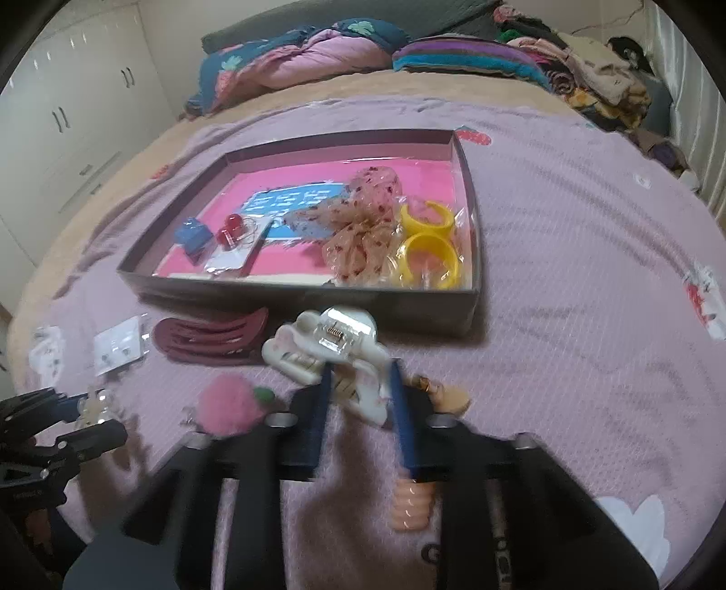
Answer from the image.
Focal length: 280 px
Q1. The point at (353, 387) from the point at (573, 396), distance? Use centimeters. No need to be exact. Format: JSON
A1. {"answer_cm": 12}

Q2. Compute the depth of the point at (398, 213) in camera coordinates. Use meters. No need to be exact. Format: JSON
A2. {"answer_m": 0.18}

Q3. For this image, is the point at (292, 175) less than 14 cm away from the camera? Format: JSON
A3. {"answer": false}

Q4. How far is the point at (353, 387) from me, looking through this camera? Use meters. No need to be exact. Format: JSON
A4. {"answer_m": 0.12}

